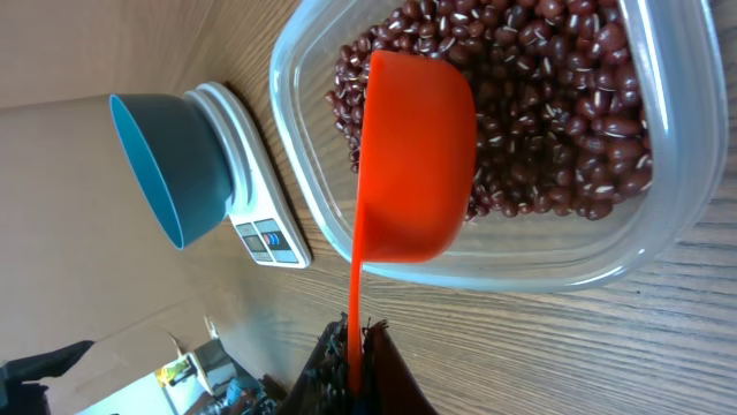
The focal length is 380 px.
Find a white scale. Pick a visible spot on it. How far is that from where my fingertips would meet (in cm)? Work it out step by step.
Where the fingertips would meet: at (364, 343), depth ≈ 9.5 cm
White scale: at (261, 219), depth ≈ 41.1 cm
Forward = object depth − fingertip depth = 41.1 − 9.5 = 31.6 cm
Right of the fingertips ≈ -11.3 cm
Down from the fingertips ≈ -2.0 cm
Total distance = √(forward² + right² + down²) = √(31.6² + (-11.3)² + (-2.0)²) = 33.6 cm
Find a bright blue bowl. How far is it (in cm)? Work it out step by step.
Position in the image: (173, 148)
Edges: (147, 95), (210, 229)
Size in pixels = √((210 − 147)² + (229 − 95)²) = 148 px
Real size ≈ 13.9 cm
Depth = focal length × real size ÷ size in pixels = 380 × 13.9 ÷ 148 = 35.7 cm
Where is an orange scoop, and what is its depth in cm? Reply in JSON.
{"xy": [418, 142], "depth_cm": 9.9}
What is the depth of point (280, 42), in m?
0.158
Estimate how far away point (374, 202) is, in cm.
9.9
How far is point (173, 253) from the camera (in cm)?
107.5
